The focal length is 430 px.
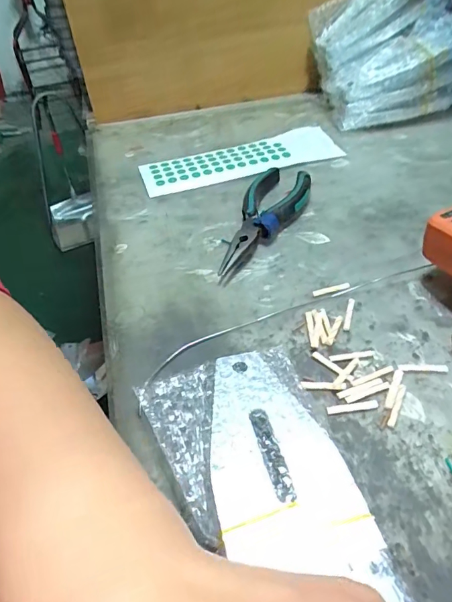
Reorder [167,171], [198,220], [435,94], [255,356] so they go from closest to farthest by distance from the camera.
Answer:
[255,356] < [198,220] < [167,171] < [435,94]

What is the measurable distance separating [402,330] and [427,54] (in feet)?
1.198

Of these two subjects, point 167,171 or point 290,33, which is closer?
point 167,171

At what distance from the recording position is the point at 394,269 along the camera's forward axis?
0.347 m

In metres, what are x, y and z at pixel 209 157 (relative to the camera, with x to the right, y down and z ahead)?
(-0.018, -0.157, 0.475)

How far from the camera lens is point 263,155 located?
1.578ft

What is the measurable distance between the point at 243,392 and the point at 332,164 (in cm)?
31.5

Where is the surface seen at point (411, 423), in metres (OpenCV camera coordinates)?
(0.108, 0.072, 0.253)

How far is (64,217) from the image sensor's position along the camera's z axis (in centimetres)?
165.9

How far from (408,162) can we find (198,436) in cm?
38.4

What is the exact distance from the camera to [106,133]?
53.8cm

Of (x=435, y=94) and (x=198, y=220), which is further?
(x=435, y=94)

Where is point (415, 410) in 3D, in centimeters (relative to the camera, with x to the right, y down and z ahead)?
(11.3, 6.5, 25.9)

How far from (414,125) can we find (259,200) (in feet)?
0.817

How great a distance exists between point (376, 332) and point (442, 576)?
0.483ft

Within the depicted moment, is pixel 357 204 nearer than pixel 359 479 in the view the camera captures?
No

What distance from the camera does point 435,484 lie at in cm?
22.8

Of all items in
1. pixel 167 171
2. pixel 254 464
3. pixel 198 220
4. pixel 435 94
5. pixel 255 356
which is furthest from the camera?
pixel 435 94

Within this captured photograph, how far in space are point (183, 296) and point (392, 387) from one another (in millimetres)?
161

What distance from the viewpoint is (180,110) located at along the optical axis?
1.916ft

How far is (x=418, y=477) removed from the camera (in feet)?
0.757

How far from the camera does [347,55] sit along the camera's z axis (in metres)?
0.545

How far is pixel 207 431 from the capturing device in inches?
9.27
